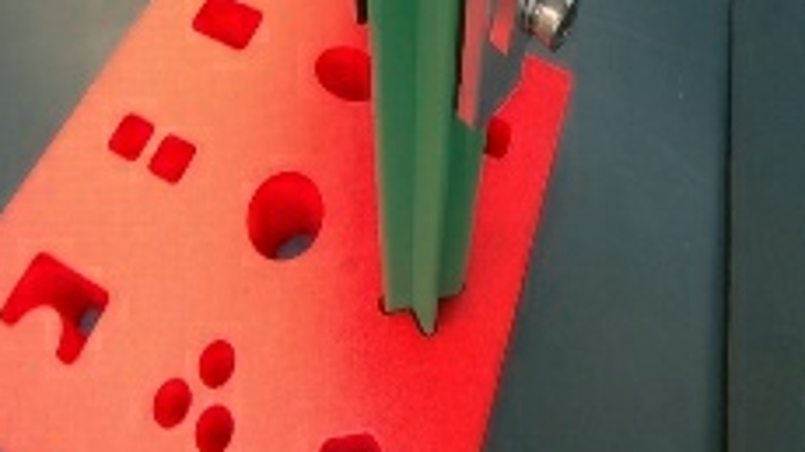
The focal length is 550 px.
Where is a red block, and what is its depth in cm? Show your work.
Position in the image: (176, 327)
Opposite edges: (29, 183), (495, 384)
Size in the image = √((495 − 29)² + (384 − 183)²) = 508 px
True size ≈ 22.7 cm
Distance = focal length × true size ÷ size in the image = 550 × 22.7 ÷ 508 = 24.6 cm
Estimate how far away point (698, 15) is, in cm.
37.7
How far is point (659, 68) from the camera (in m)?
0.359
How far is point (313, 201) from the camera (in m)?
0.272
